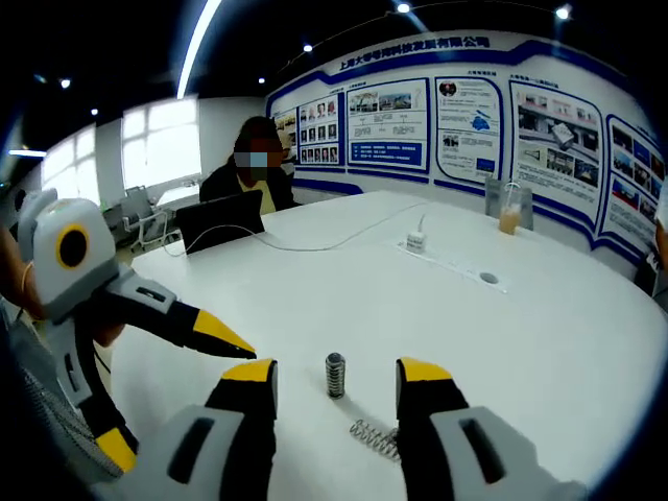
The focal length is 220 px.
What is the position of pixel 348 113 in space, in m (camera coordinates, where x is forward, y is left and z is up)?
(2.430, -0.137, 1.903)

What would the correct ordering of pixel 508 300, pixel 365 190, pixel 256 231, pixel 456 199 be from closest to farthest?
1. pixel 508 300
2. pixel 256 231
3. pixel 456 199
4. pixel 365 190

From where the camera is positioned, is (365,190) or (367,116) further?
(365,190)

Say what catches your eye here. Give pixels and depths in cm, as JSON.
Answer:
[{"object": "short metal pin", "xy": [334, 374], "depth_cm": 15.5}]

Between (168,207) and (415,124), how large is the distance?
2.532m

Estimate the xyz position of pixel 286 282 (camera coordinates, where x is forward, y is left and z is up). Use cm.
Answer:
(35.4, 8.4, -4.0)

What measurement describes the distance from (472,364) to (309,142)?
3656 mm

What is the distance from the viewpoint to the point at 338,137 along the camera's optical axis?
271.7 cm

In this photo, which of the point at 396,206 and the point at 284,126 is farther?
the point at 284,126

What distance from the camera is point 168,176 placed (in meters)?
3.191

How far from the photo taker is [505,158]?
1341 millimetres

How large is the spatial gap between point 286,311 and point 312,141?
3.449m

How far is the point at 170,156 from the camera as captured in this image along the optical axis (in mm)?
3056

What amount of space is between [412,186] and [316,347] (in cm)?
233.1

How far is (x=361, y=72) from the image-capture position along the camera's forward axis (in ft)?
6.579

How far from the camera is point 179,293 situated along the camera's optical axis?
0.314 meters

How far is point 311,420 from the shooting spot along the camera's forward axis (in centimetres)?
15.2

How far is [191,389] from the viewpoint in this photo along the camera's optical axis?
16.1 centimetres
